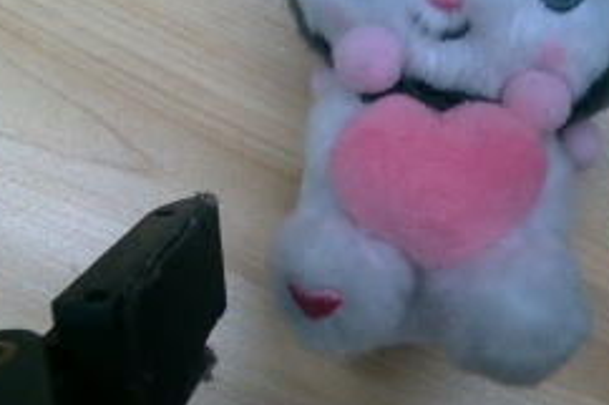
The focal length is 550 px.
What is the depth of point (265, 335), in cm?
12.7
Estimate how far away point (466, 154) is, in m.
0.076
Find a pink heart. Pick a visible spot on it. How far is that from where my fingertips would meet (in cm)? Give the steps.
Where the fingertips would meet: pixel (417, 240), depth ≈ 11.2 cm
Pink heart: pixel (436, 172), depth ≈ 7.5 cm
Forward = object depth − fingertip depth = 7.5 − 11.2 = -3.7 cm
Right of the fingertips ≈ 0.0 cm
Down from the fingertips ≈ -1.1 cm
Total distance = √(forward² + right² + down²) = √((-3.7)² + 0.0² + (-1.1)²) = 3.9 cm
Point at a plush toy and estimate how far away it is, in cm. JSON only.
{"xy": [491, 16], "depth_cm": 7.6}
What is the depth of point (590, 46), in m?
0.077
